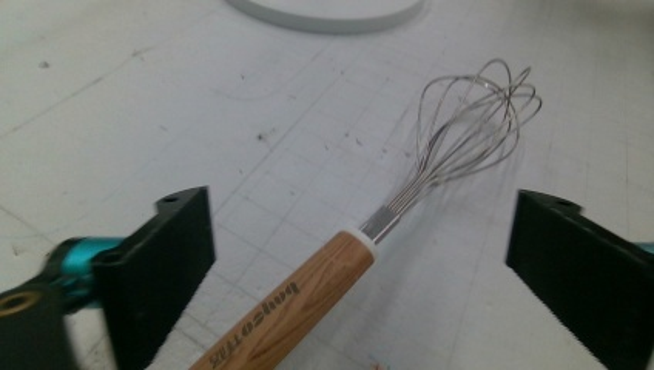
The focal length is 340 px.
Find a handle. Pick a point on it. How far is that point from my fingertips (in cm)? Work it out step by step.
Where the fingertips would meet: at (355, 207), depth ≈ 11.4 cm
Handle: at (309, 296), depth ≈ 12.7 cm
Forward = object depth - fingertip depth = 12.7 - 11.4 = 1.3 cm
Right of the fingertips ≈ -1.6 cm
Down from the fingertips ≈ 3.5 cm
Straight-line distance = sqrt(forward^2 + right^2 + down^2) = sqrt(1.3^2 + (-1.6)^2 + 3.5^2) = 4.1 cm
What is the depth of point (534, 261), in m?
0.09
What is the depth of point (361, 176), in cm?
19.2
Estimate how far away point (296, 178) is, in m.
0.19
